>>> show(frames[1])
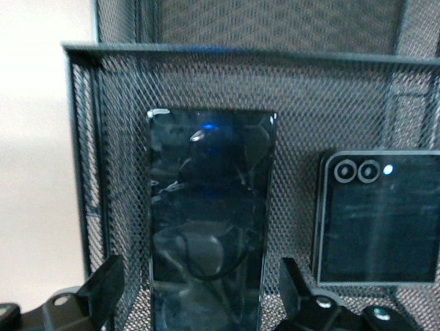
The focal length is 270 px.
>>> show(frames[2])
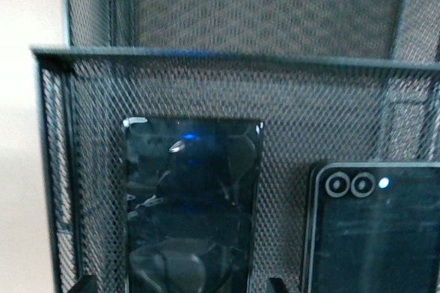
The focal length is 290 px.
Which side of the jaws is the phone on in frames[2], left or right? Right
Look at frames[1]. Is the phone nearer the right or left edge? Right
